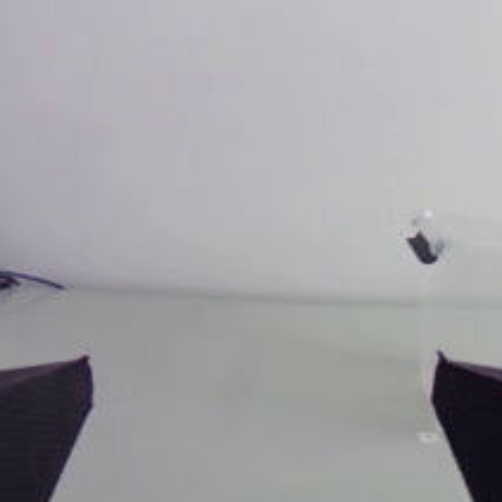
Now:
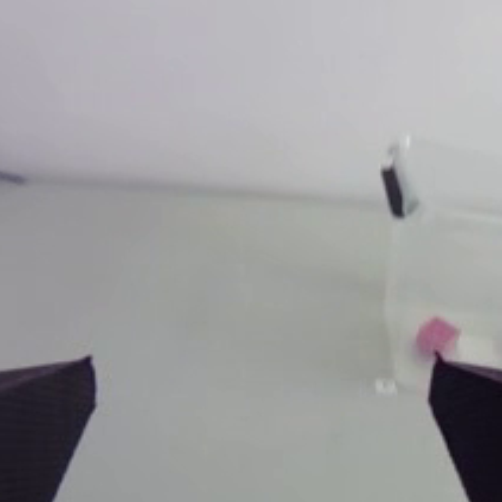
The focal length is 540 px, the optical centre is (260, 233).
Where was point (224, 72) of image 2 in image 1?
[254, 180]
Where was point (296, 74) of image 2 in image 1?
[320, 180]
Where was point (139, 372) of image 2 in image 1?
[182, 431]
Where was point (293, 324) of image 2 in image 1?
[333, 394]
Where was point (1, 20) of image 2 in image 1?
[45, 130]
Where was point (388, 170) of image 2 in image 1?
[414, 236]
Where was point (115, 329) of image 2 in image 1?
[154, 399]
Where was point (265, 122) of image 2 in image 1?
[294, 227]
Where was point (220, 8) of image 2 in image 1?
[248, 120]
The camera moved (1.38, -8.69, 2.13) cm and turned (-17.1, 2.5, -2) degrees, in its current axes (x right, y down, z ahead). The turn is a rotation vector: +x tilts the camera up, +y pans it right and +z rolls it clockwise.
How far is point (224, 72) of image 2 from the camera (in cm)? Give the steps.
Same point in image 1: (254, 180)
Lens distortion: too large to triangulate
Depth ≈ 70.4 cm
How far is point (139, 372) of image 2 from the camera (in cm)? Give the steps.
Same point in image 1: (182, 431)
Lens distortion: too large to triangulate
Depth ≈ 44.3 cm
